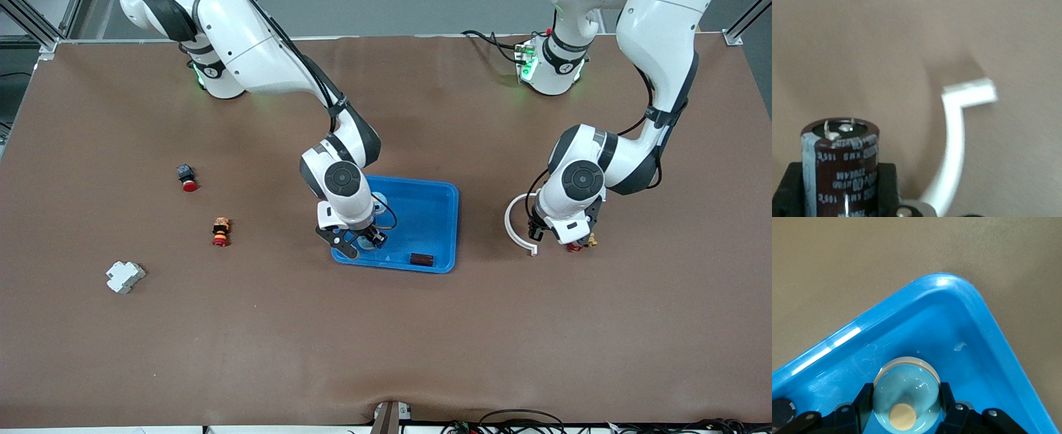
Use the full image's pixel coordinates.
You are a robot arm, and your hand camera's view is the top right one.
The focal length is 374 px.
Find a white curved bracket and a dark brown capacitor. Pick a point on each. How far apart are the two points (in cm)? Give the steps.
White curved bracket: at (961, 144), depth ≈ 18.8 cm
Dark brown capacitor: at (840, 188), depth ≈ 13.4 cm
Gap across the image ≈ 5.8 cm
Depth gap = 18.8 - 13.4 = 5.4 cm
Straight-line distance = sqrt(gap across the image^2 + depth gap^2) = sqrt(5.8^2 + 5.4^2) = 7.9 cm
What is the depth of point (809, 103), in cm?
22.6
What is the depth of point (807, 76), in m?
0.23
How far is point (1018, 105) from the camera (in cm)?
20.5
